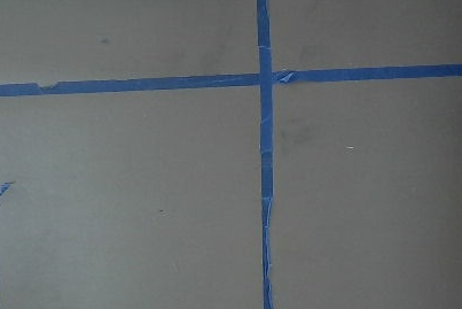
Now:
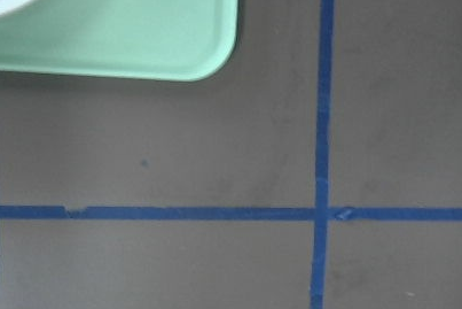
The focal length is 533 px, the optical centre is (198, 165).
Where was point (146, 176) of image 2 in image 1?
[107, 52]
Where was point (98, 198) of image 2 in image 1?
[66, 74]
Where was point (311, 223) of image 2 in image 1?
[257, 87]
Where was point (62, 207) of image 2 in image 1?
[35, 84]
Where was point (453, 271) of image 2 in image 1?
[389, 126]
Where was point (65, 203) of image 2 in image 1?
[38, 81]
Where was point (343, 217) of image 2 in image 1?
[285, 80]
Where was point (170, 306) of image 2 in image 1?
[137, 169]
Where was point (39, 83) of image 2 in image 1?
out of view
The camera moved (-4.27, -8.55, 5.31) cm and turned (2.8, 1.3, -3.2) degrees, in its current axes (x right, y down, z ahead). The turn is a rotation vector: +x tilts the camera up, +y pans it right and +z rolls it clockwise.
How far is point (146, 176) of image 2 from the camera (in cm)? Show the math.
In image 1: (107, 52)
Lens distortion: small
Without the rotation = (107, 52) rotated by (-2.8, -1.3, 3.2) degrees = (101, 73)
Disparity in y = 73 - 176 = -103 px
Pixels from centre = 73 - 165 = -92 px
Depth = (focal length · move down - pixels from centre · move ahead) / disparity = (533 · (-8.55) - (-92) · 5.31) / (-103) = (-4557.15 - (-488.52)) / (-103) = -4068.63 / (-103) = 39.5 cm
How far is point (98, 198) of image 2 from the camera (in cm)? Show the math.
In image 1: (66, 74)
Lens distortion: small
Without the rotation = (66, 74) rotated by (-2.8, -1.3, 3.2) degrees = (59, 93)
Disparity in y = 93 - 198 = -105 px
Pixels from centre = 93 - 165 = -72 px
Depth = (focal length · move down - pixels from centre · move ahead) / disparity = (533 · (-8.55) - (-72) · 5.31) / (-105) = (-4557.15 - (-382.32)) / (-105) = -4174.83 / (-105) = 39.8 cm
